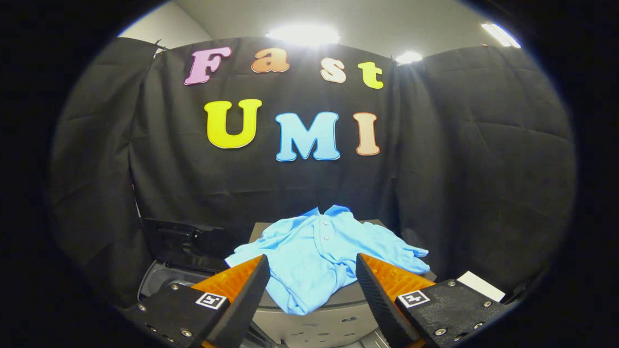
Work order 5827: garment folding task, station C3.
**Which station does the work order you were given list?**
Station C3.

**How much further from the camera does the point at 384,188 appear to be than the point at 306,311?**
Approximately 36.8 inches

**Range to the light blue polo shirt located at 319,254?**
Approximately 12.6 inches

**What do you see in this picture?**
A light blue collared shirt lies on a surface between my gripper's fingers, with black curtains behind it carrying colourful letters that spell "Fast UMI".

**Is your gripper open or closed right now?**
It's open.

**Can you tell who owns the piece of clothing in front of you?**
No, I can't tell.

